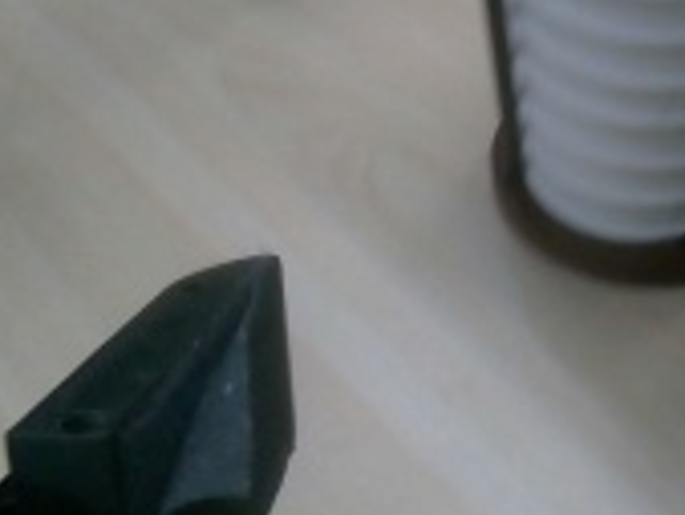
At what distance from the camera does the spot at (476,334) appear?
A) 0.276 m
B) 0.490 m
A) 0.276 m
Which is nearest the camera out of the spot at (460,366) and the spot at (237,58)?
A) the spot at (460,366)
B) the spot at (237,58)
A) the spot at (460,366)
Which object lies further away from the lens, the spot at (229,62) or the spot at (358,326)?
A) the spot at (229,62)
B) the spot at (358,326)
A) the spot at (229,62)
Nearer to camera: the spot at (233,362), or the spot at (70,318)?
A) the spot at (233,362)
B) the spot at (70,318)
A) the spot at (233,362)
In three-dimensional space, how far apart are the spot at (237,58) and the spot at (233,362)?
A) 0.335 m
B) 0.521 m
A) 0.335 m
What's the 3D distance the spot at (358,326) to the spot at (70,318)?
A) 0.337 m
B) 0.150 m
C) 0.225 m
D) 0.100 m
D) 0.100 m
